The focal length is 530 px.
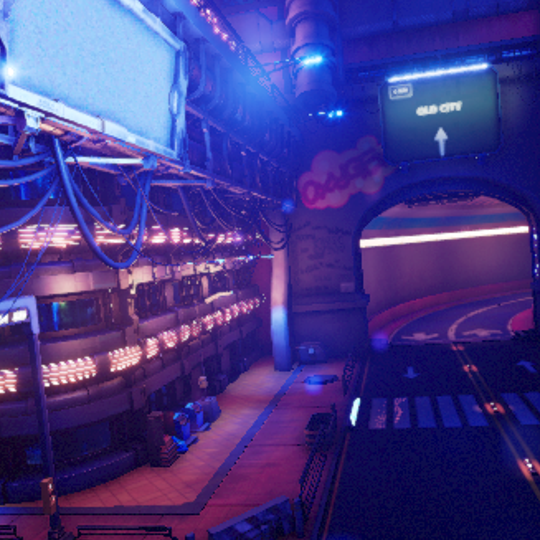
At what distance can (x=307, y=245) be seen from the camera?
37.6 meters

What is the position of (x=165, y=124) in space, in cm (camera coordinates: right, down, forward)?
(-268, -379, 1415)

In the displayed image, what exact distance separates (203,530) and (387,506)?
5512mm

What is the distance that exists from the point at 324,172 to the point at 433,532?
27.0 meters

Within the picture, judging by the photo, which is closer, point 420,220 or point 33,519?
point 33,519

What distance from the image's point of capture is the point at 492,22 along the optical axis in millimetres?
35954

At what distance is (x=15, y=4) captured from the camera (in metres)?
8.61

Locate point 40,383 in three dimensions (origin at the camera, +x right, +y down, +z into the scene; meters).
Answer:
(-5.92, 2.99, 14.04)

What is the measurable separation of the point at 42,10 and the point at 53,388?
1353 cm

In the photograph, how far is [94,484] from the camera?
63.1ft

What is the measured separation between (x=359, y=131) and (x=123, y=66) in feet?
87.9

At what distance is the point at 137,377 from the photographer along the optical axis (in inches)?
873

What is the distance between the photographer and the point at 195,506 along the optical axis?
16727 mm

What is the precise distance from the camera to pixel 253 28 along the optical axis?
3924 cm

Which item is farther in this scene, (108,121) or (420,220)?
(420,220)

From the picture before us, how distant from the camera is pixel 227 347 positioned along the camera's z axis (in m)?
34.2

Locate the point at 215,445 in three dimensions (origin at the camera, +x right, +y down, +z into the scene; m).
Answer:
(-2.22, 7.38, 22.14)

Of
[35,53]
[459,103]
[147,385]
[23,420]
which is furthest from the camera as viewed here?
[459,103]

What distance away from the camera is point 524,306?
54388 mm

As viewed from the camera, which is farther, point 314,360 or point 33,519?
point 314,360

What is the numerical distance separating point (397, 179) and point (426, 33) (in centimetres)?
1068

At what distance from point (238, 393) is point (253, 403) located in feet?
8.23

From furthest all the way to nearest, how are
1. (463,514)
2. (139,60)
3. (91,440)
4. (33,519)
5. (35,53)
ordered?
1. (91,440)
2. (33,519)
3. (463,514)
4. (139,60)
5. (35,53)
